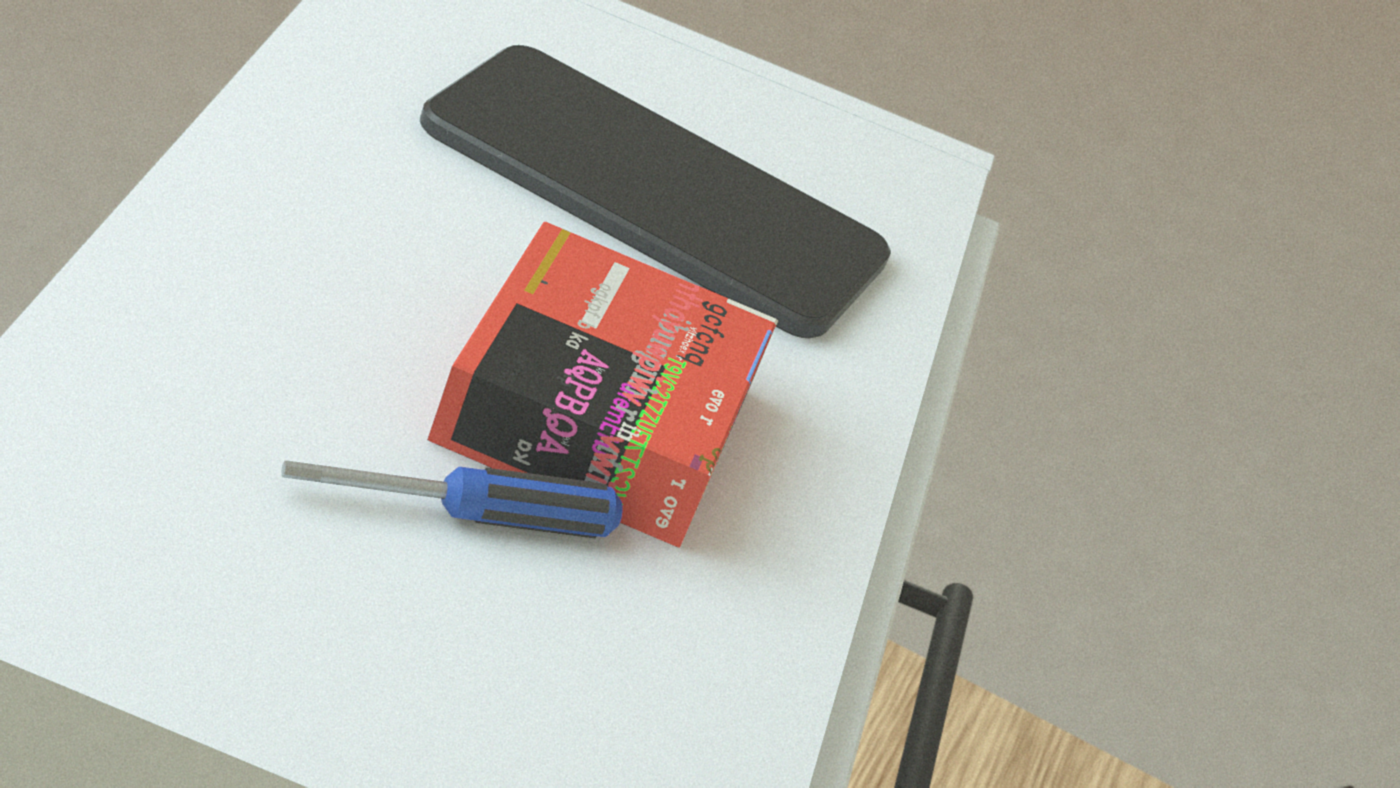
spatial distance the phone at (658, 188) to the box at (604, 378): 14.7 centimetres
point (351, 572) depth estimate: 67.7 centimetres
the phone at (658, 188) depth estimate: 86.3 centimetres
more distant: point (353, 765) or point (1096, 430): point (1096, 430)
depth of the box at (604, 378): 73.2 centimetres
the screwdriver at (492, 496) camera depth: 70.1 centimetres
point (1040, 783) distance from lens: 171.1 centimetres
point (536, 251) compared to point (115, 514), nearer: point (115, 514)
